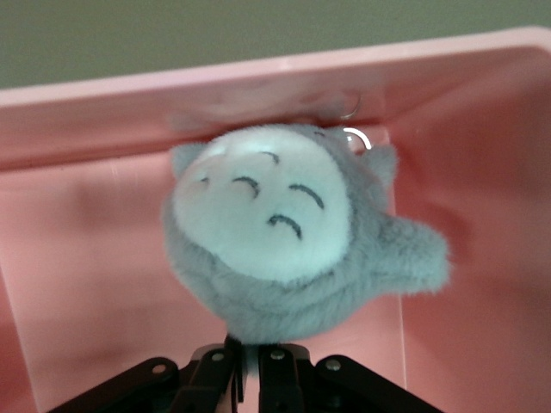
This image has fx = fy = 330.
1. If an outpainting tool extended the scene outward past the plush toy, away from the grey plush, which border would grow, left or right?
left
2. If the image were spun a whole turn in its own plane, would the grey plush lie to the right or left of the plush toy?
right
